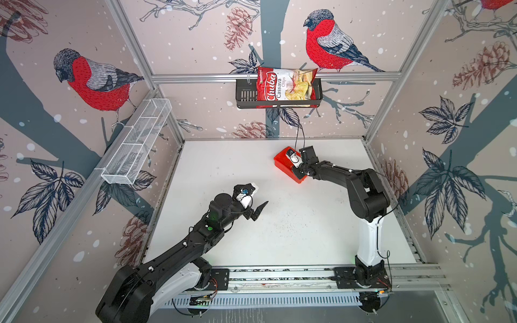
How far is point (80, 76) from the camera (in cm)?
61.1
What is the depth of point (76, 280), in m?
0.589
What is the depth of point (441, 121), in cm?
73.8
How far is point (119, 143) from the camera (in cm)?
71.7
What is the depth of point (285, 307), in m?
0.697
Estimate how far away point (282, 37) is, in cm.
85.0
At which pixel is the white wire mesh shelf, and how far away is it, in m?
(124, 167), 0.707 m
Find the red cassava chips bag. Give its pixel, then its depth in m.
(274, 84), 0.889 m
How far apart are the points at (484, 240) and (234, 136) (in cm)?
116.1
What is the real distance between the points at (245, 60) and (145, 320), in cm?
95.9
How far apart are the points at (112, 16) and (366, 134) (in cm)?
137.3
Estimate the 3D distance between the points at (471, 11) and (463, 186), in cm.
56.9
